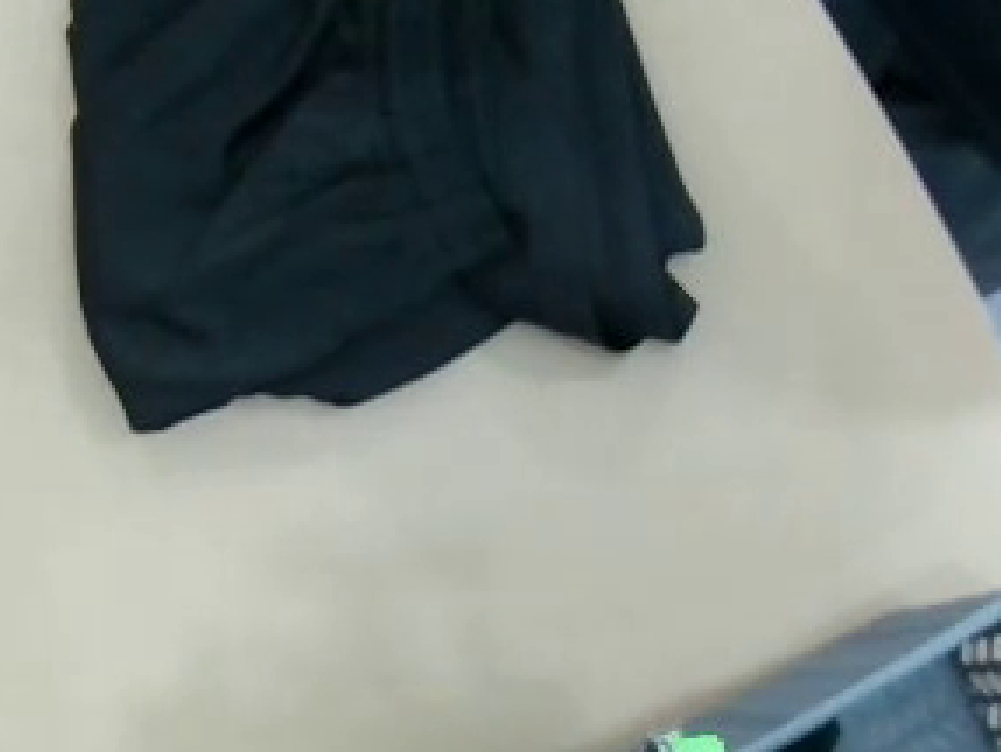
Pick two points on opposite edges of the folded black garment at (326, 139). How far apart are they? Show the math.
Physical span ≈ 24.2 cm
Edges: (76, 189), (646, 77)
Span in pixels = √((646 - 76)² + (189 - 77)²) = 581 px
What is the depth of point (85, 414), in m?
0.51
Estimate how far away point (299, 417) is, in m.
0.51
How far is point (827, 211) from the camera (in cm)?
53.3
